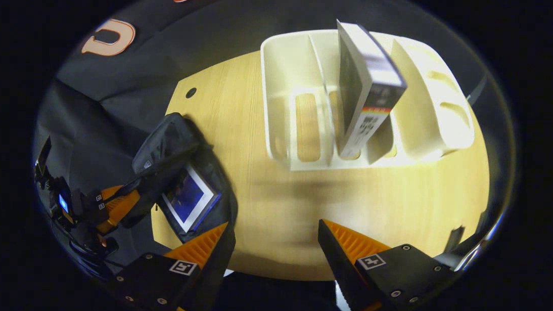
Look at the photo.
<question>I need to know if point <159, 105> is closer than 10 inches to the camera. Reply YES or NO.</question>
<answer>NO</answer>
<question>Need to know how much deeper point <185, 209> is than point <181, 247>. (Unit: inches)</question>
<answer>10.3 inches</answer>
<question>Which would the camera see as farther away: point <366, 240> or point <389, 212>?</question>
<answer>point <389, 212></answer>
